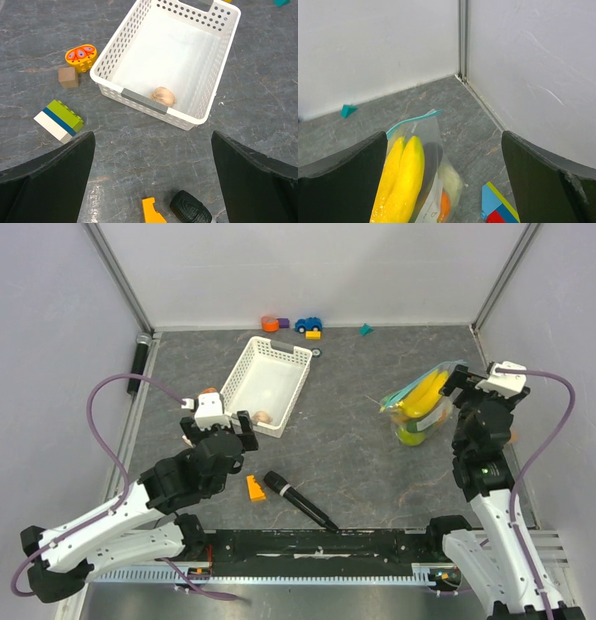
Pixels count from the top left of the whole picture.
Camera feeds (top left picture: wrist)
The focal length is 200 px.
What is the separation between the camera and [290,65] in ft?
1.592

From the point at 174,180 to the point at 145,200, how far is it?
0.233 ft

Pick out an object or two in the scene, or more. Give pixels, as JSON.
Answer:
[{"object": "basket", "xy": [220, 55]}]

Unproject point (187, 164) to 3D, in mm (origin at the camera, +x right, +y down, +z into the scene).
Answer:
(73, 100, 374)

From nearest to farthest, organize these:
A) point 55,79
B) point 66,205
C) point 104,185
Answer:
1. point 66,205
2. point 104,185
3. point 55,79

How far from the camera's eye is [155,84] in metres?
0.430

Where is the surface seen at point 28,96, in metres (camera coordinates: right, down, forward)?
(-0.235, -0.029, 0.400)

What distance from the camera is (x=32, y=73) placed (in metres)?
0.419

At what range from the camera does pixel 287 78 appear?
0.470m

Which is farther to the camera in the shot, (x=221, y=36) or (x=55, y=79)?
(x=221, y=36)

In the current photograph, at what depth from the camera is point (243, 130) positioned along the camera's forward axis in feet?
1.342

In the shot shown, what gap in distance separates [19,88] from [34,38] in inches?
4.96

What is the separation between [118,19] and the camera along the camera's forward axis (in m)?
0.493

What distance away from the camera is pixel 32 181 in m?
0.074

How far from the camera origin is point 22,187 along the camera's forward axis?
0.069 m

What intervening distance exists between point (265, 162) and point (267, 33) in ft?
1.820

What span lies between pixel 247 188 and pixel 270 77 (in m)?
0.464

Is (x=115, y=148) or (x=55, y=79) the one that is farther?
(x=55, y=79)
